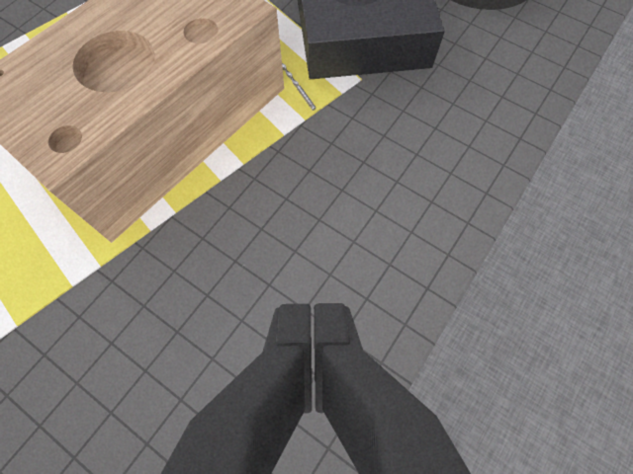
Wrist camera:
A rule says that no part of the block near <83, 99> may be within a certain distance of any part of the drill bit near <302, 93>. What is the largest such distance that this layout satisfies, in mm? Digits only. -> 7
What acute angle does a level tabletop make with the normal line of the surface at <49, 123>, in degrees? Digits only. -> 90
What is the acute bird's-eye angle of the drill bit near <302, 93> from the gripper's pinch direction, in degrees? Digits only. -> 61
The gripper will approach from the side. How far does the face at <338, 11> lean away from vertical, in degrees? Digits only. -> 90
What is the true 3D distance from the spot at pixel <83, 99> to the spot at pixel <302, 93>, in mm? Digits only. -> 145
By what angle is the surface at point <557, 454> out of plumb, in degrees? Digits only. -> 90
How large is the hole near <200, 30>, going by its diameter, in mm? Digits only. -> 20
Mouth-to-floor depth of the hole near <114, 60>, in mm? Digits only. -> 12
